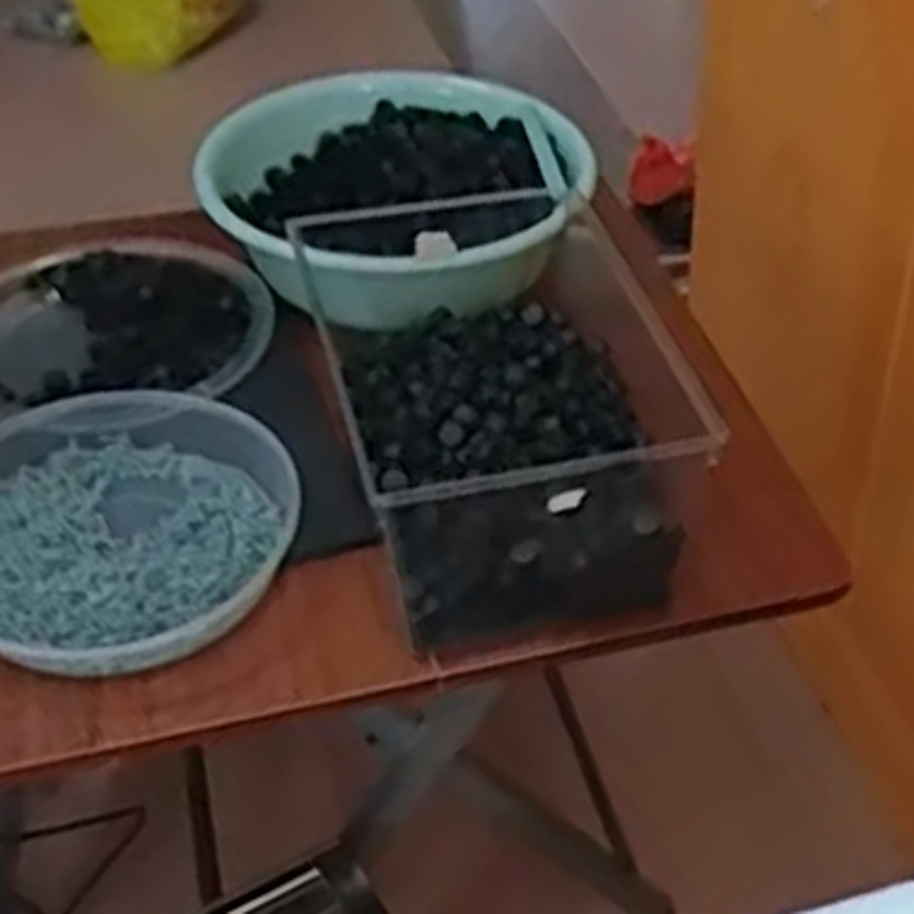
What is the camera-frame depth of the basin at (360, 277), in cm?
109.1
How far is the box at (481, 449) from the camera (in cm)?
89.9
